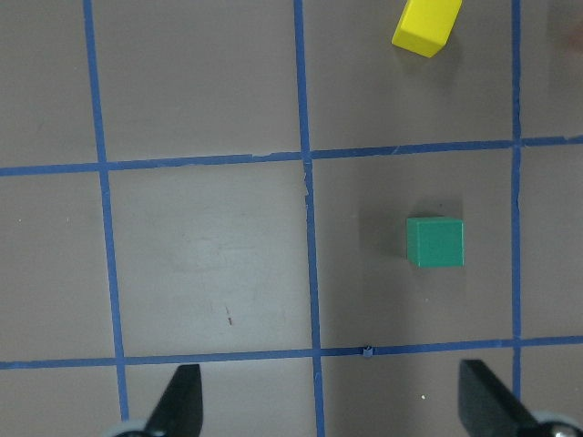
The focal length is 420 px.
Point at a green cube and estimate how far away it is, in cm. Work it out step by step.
Location: (434, 237)
Endpoints: (407, 242), (463, 242)
Size in the image = 463 - 407 = 56 px
Physical size ~ 5.9 cm
Distance from the camera = focal length * physical size / size in the image = 420 * 5.9 / 56 = 44.2 cm
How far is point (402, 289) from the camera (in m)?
0.503
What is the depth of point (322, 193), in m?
0.494
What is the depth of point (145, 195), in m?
0.497
